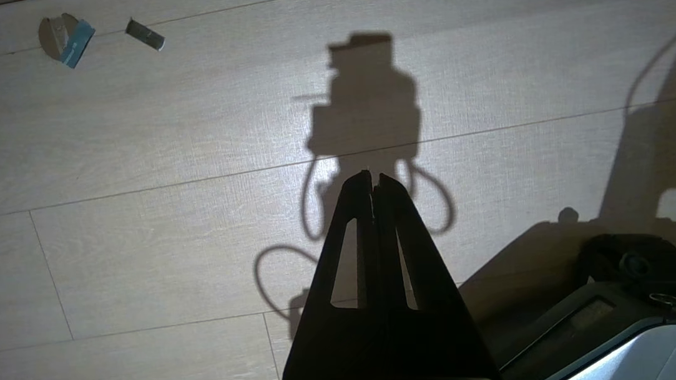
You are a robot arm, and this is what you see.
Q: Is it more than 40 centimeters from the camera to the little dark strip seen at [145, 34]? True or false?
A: True
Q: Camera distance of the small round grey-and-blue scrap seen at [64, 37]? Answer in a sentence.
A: In this image, the depth of the small round grey-and-blue scrap seen at [64, 37] is roughly 50.2 centimeters.
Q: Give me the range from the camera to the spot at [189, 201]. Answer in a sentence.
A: The spot at [189, 201] lies at roughly 53.6 centimeters from the camera.
